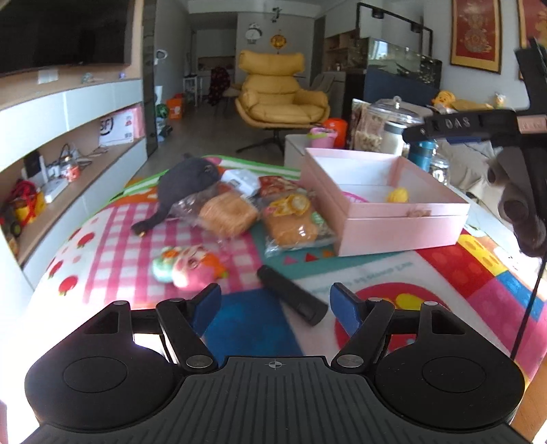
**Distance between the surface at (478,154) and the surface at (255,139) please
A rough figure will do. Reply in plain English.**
Between the surface at (478,154) and the surface at (255,139), the distance is 210 cm.

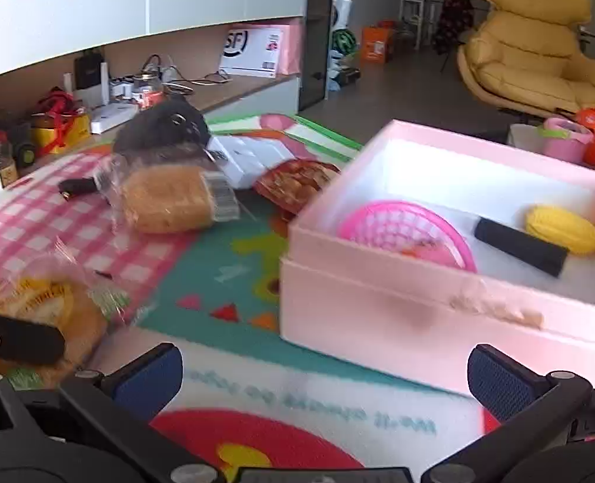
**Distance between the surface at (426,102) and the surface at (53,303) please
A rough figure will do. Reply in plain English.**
Between the surface at (426,102) and the surface at (53,303), the distance is 289 cm.

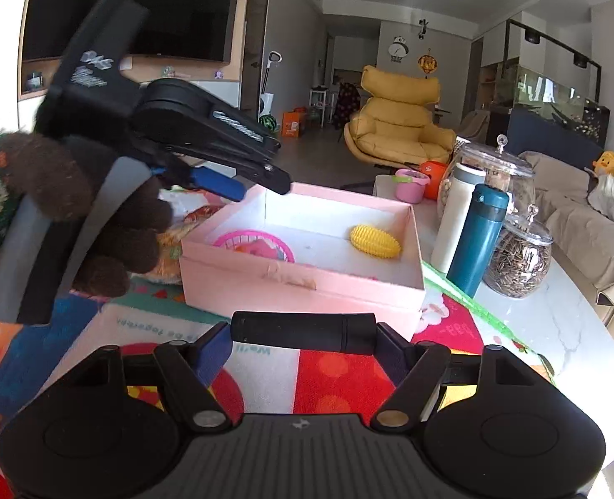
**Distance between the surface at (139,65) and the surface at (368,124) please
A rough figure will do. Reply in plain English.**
Between the surface at (139,65) and the surface at (368,124), the distance is 142 cm.

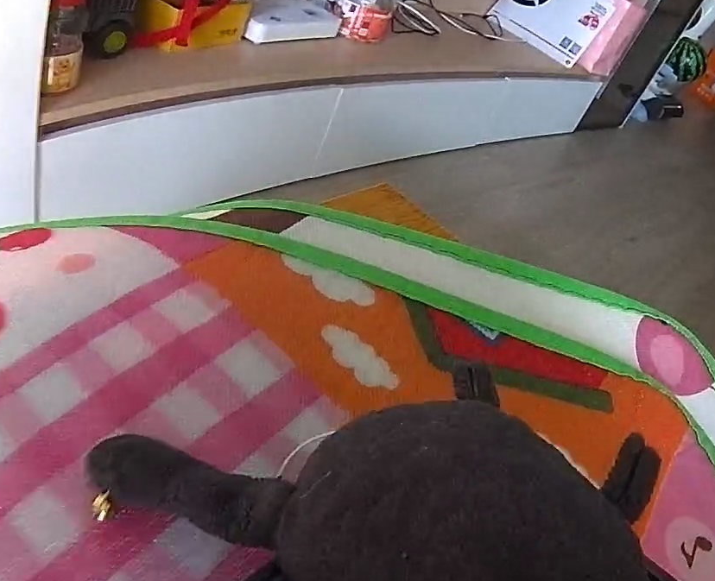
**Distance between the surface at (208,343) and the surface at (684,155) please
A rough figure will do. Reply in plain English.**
Between the surface at (208,343) and the surface at (684,155), the distance is 262 cm.

